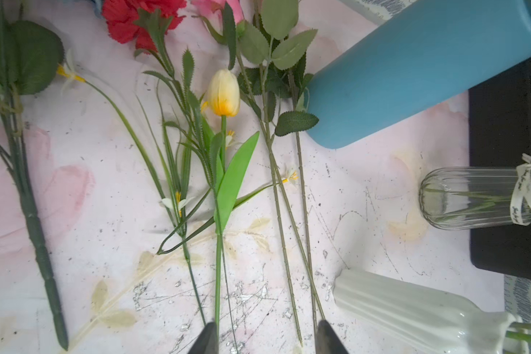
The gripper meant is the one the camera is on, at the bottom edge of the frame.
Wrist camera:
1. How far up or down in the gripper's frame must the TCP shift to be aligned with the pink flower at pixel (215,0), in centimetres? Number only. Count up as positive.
+14.1
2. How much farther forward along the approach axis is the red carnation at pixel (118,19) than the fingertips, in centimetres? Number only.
19.4
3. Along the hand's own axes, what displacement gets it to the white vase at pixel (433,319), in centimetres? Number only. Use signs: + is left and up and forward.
(-15.0, -10.4, +8.8)
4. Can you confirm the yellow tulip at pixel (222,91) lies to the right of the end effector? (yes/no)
No
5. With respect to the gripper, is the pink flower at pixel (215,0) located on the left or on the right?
left
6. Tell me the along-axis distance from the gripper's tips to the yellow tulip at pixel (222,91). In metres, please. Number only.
0.202
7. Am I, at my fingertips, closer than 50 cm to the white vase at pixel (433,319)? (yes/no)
Yes
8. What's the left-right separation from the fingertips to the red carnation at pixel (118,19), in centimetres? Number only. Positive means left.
+13.0
